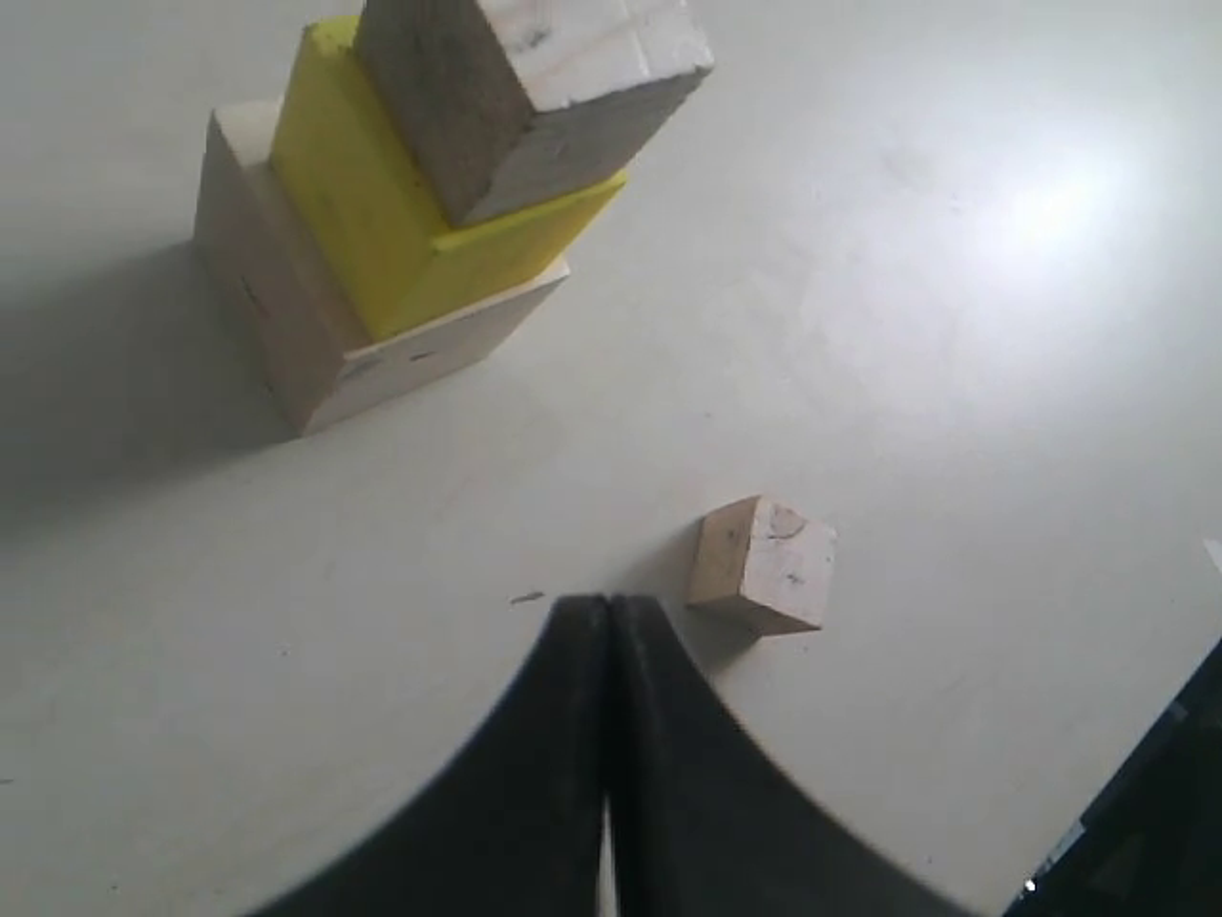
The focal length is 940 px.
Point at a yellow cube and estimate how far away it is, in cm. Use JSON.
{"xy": [409, 268], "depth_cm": 22.7}
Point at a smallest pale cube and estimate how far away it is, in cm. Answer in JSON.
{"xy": [760, 574], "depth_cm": 34.8}
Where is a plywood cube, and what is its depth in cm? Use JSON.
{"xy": [520, 100], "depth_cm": 17.6}
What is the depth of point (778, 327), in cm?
43.8
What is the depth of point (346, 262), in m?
0.252
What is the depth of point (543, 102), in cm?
17.5
